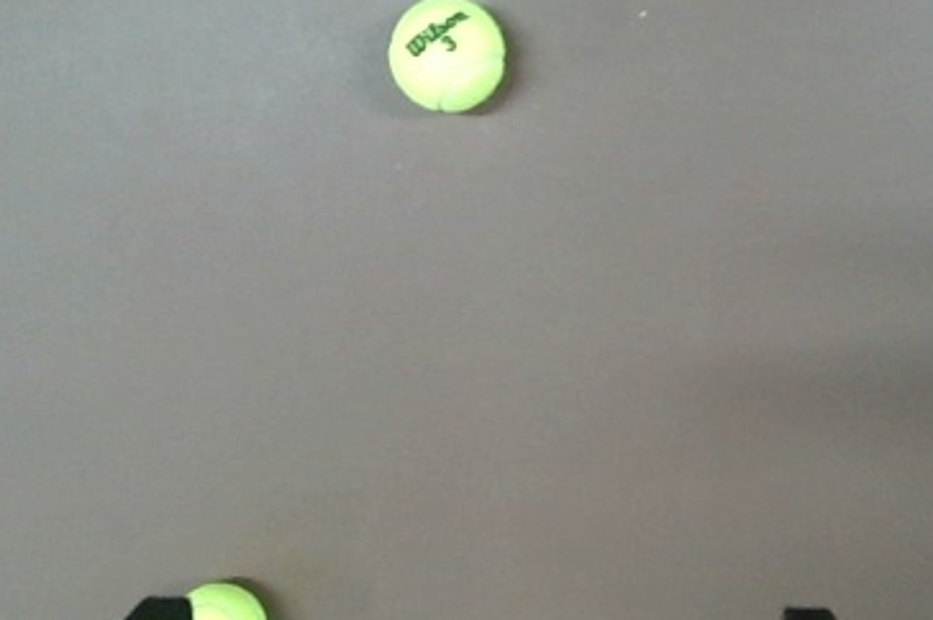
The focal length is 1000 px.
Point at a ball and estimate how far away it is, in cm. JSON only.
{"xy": [449, 39], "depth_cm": 57.4}
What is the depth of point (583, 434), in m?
0.676
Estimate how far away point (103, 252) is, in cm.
67.1
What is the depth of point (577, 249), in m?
0.654
